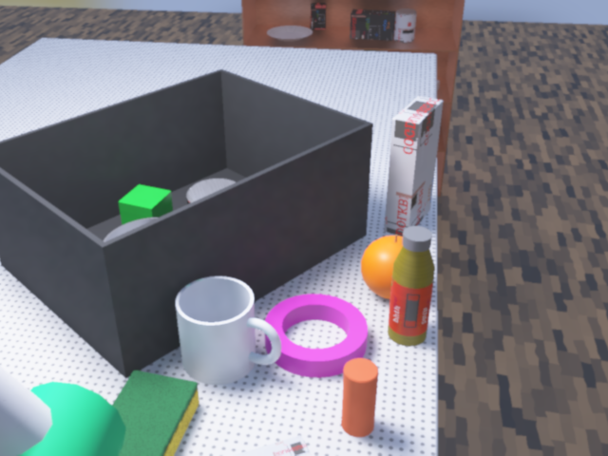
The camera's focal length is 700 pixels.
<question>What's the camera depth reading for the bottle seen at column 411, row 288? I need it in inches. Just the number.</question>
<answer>29.4</answer>
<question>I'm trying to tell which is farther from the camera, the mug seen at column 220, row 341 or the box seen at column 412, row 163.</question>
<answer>box</answer>
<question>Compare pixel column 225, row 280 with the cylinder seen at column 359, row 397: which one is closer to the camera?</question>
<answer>cylinder seen at column 359, row 397</answer>
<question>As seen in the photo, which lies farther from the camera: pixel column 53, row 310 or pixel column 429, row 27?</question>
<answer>pixel column 429, row 27</answer>
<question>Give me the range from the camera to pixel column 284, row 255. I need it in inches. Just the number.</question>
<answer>34.0</answer>
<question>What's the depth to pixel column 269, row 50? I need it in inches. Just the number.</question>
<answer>66.2</answer>
